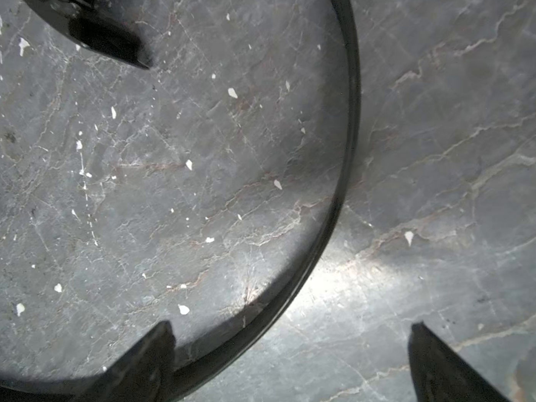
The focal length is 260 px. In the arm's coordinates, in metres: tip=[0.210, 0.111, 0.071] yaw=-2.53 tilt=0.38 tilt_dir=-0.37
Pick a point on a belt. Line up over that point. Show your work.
Belt: at (353, 116)
Where the gripper would land: (321, 260)
Offset right in the picture ≈ 0.017 m
Offset up in the picture ≈ 0.078 m
Picture right, in the arm's axes = (cos(yaw), sin(yaw)) = (cos(-2.53), sin(-2.53)) = (-0.819, -0.574)
Picture up, in the arm's axes = (-sin(yaw), cos(yaw)) = (0.574, -0.819)
Move = offset right * picture right + offset up * picture up = 0.017 * (-0.819, -0.574) + 0.078 * (0.574, -0.819) = (0.031, -0.074) m
Goal = tip + move = (0.210, 0.111) + (0.031, -0.074) = (0.241, 0.037) m
Length of the move = sqrt(0.031^2 + (-0.074)^2) = 0.080 m
Lined up before the move (within 0.02 m)? 0.080 >= 0.02, so no
